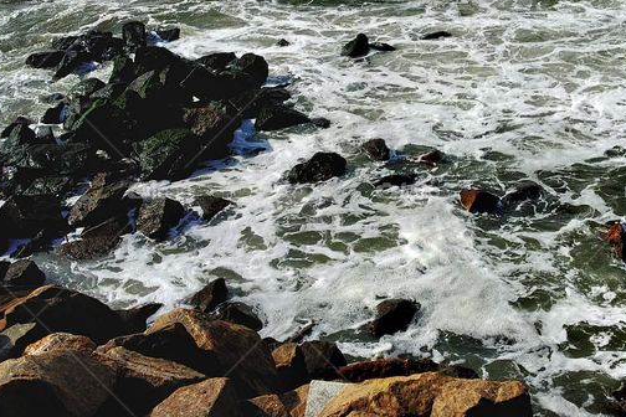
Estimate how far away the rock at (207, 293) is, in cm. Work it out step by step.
Opposite edges: (193, 308), (227, 284)
Actual span ≈ 34.2 cm
Span in the image = √((227 - 193)² + (308 - 284)²) = 42 px
Focal length ≈ 790 px
Depth = focal length × actual span / span in the image = 790 × 34.2 / 42 = 643.3 cm
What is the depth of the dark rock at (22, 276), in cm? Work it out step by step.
Opposite edges: (2, 278), (46, 278)
Actual span ≈ 37.1 cm
Span in the image = 46 - 2 = 44 px
Depth = focal length × actual span / span in the image = 790 × 37.1 / 44 = 666.1 cm
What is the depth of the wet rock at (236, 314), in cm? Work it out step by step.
Opposite edges: (216, 308), (263, 325)
Actual span ≈ 39.3 cm
Span in the image = √((263 - 216)² + (325 - 308)²) = 50 px
Depth = focal length × actual span / span in the image = 790 × 39.3 / 50 = 620.9 cm
